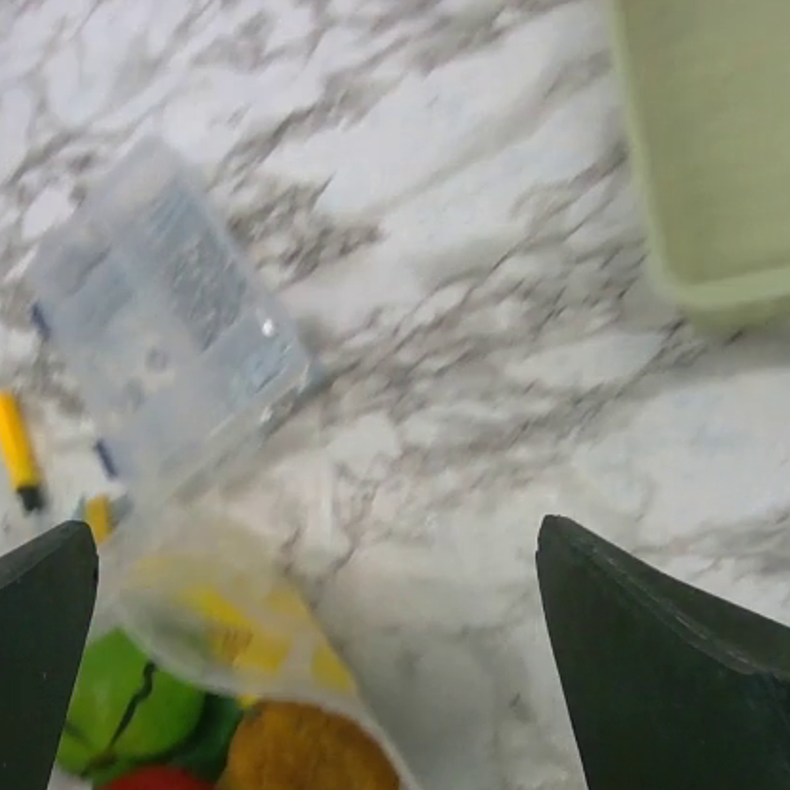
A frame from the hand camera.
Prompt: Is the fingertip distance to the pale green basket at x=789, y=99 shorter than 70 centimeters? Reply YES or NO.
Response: YES

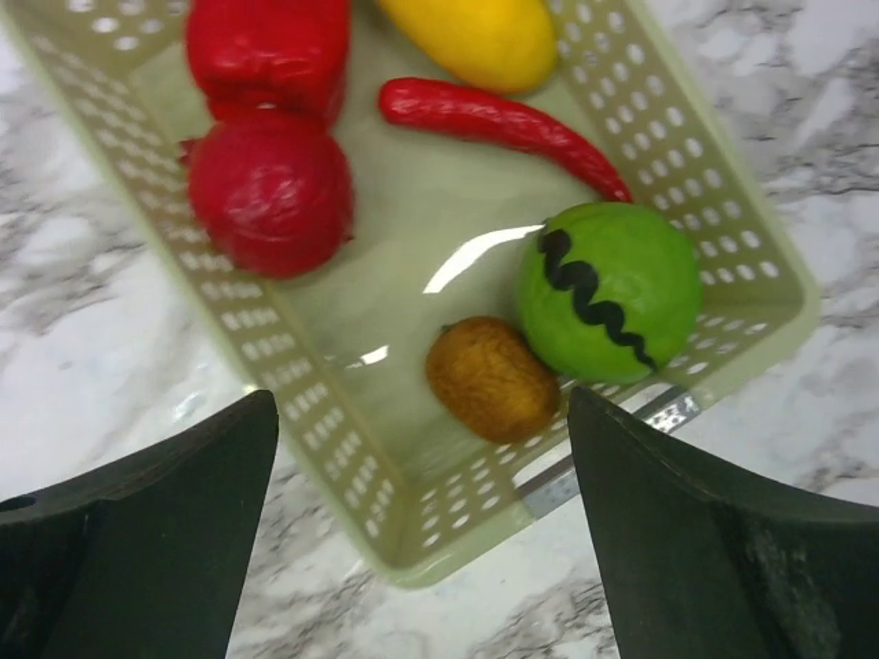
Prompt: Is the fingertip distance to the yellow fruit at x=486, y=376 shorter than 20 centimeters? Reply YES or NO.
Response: YES

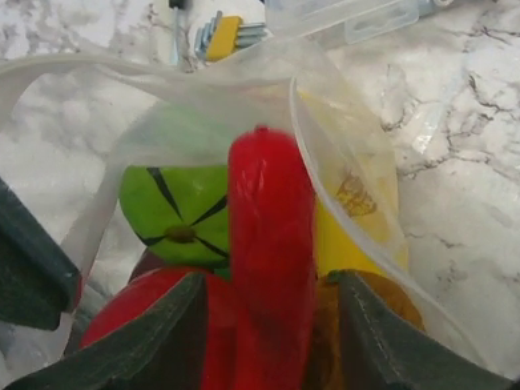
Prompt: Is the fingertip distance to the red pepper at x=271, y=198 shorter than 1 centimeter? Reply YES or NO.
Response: NO

